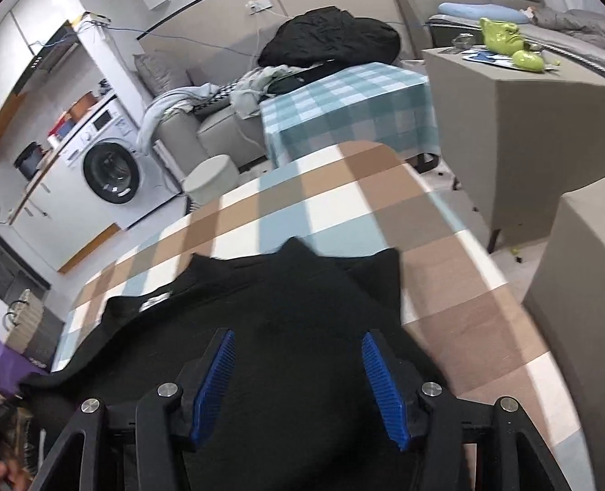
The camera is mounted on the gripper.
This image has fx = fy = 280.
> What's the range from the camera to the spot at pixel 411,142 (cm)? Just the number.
87.2
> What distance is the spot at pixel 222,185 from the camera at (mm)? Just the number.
1303
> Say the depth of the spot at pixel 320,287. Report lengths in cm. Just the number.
21.3
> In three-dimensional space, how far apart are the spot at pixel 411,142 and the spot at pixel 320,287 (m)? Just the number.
0.855
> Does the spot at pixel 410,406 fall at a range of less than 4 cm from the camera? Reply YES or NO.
NO
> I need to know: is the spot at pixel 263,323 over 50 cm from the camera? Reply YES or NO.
NO
